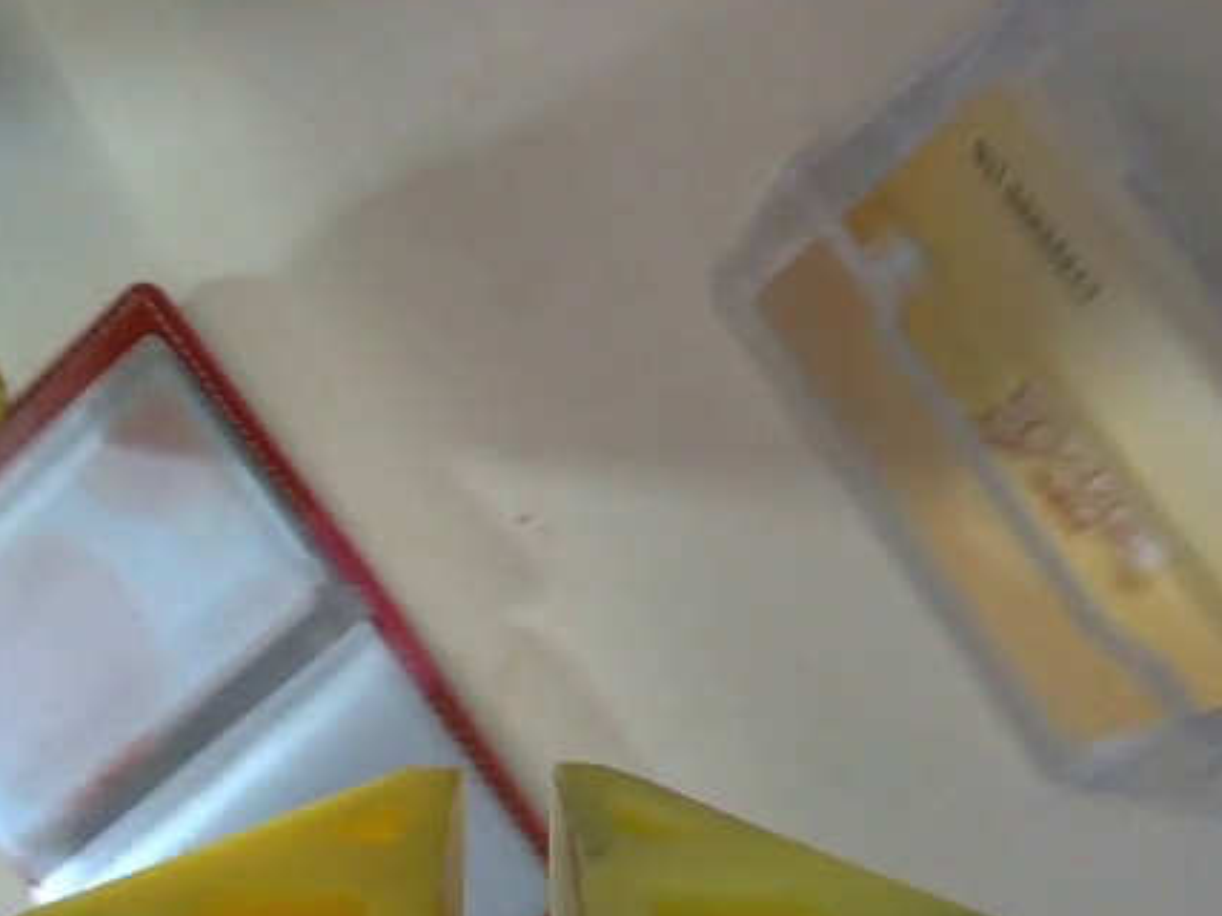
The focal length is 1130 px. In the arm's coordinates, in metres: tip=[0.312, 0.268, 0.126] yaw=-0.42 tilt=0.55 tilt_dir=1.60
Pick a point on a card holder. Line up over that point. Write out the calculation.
Card holder: pixel (158, 596)
Where the gripper would land: (667, 626)
Offset right in the image ≈ -0.098 m
Offset up in the image ≈ 0.002 m
Image right, in the arm's axes = (cos(yaw), sin(yaw)) = (cos(-0.42), sin(-0.42)) = (0.913, -0.408)
Image up, in the arm's axes = (-sin(yaw), cos(yaw)) = (0.408, 0.913)
Move = offset right × image right + offset up × image up = -0.098 × (0.913, -0.408) + 0.002 × (0.408, 0.913) = (-0.089, 0.042) m
Target = tip + move = (0.312, 0.268) + (-0.089, 0.042) = (0.223, 0.310) m
Length of the move = √((-0.089)² + 0.042²) = 0.098 m
Lined up to begin with (within 0.02 m)? 0.098 ≥ 0.02, so no
